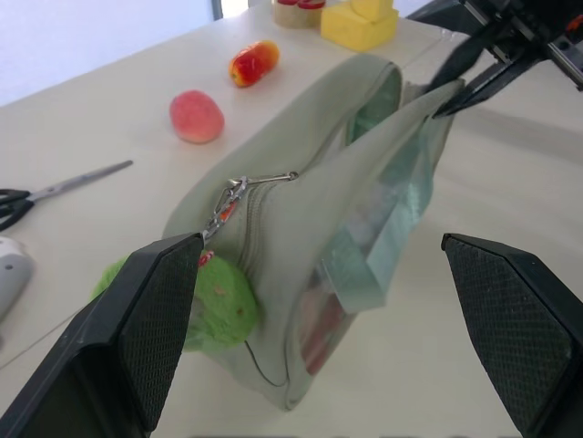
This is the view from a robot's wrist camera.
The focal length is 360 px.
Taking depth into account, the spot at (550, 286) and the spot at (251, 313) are 10.2 centimetres apart.
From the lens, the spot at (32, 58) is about 68.9 centimetres away.
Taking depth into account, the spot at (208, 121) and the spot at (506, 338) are 40.4 centimetres apart.
